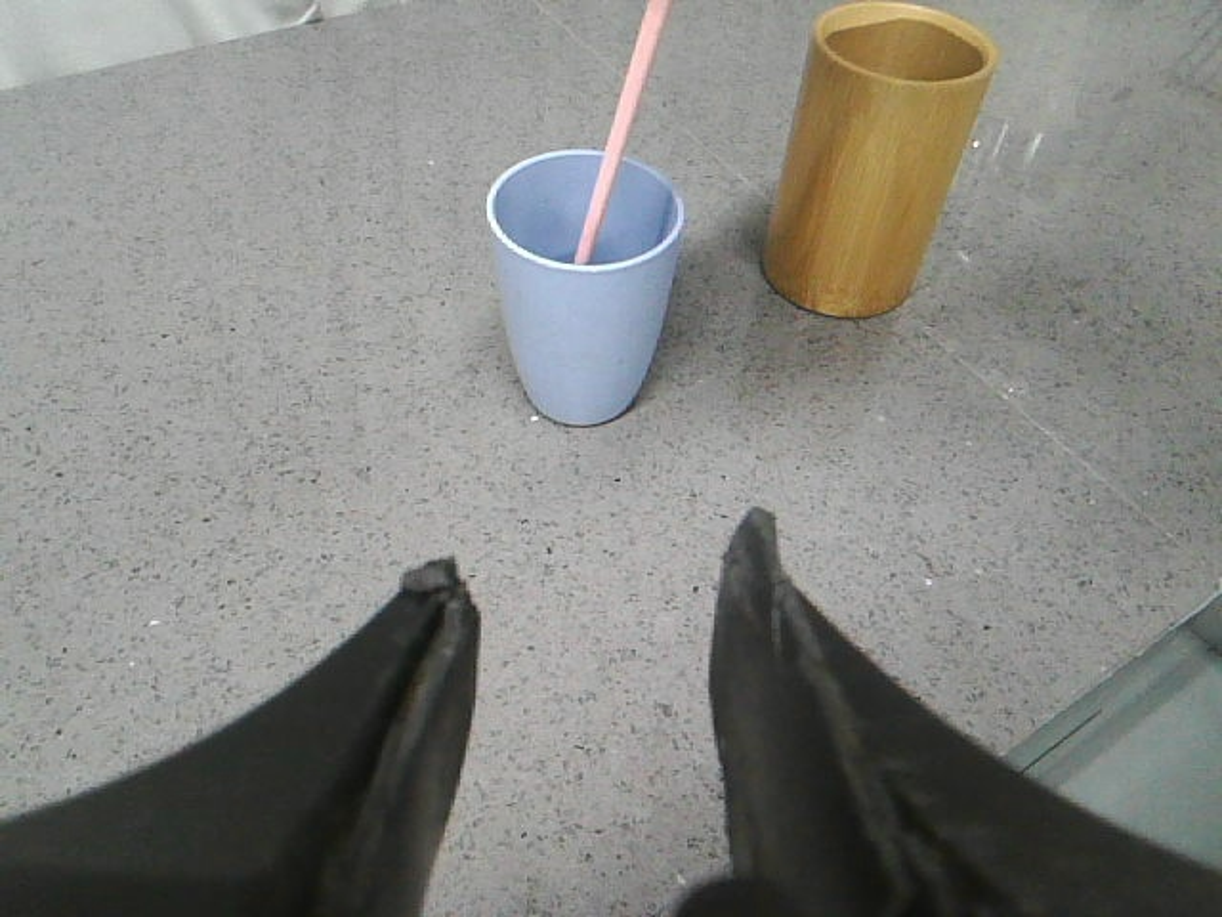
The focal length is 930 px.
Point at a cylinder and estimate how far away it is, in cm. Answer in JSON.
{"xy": [846, 167], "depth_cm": 43.1}
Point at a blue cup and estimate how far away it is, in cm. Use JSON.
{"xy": [583, 323], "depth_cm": 36.9}
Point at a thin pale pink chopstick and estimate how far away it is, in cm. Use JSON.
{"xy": [600, 191], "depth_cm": 34.6}
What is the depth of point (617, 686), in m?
0.350
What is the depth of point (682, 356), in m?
0.469
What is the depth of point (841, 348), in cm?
47.8
